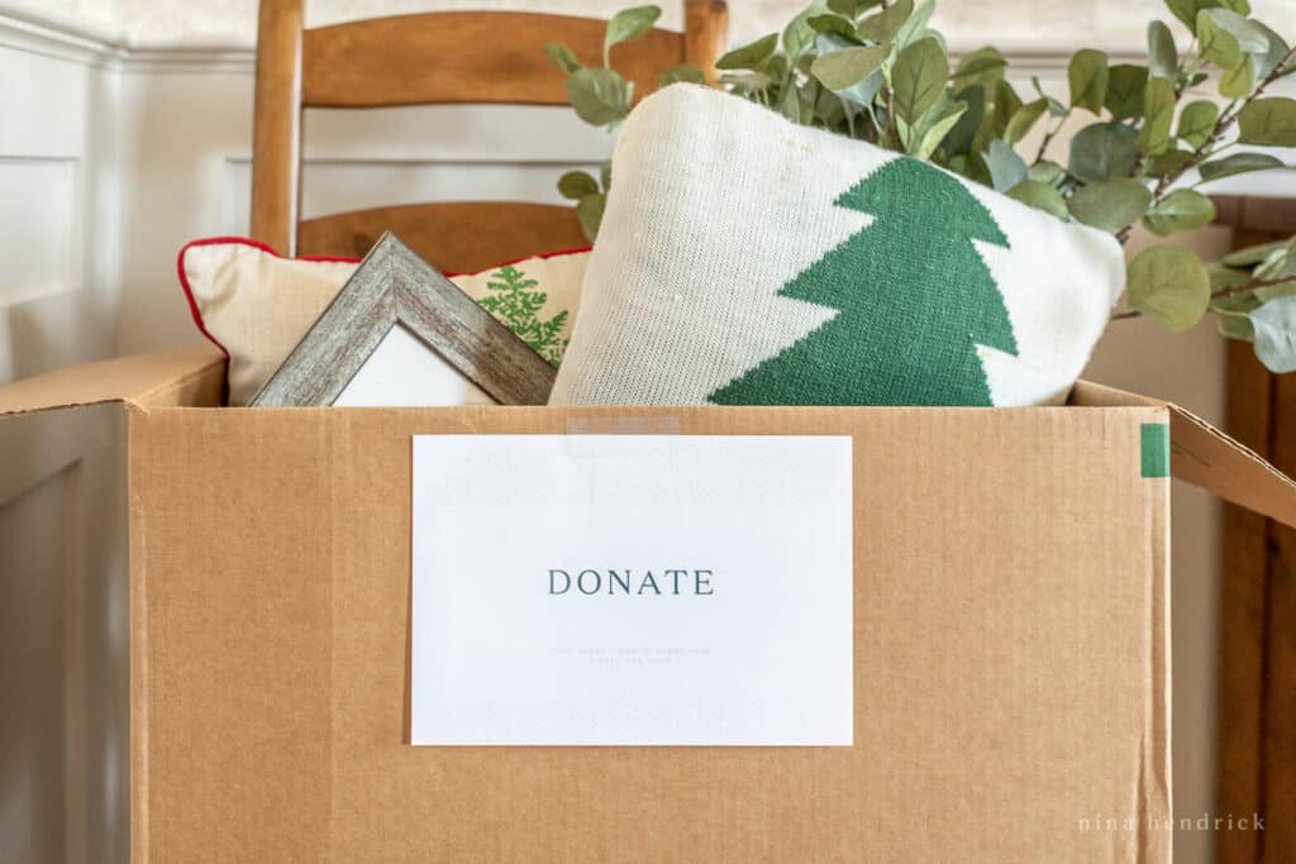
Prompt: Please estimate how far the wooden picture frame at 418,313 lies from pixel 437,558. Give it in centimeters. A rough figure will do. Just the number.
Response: 26

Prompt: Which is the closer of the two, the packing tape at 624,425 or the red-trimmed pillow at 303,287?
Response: packing tape

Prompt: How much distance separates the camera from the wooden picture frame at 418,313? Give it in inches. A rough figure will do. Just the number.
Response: 51

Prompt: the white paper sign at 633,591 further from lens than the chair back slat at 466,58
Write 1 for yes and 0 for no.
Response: 0

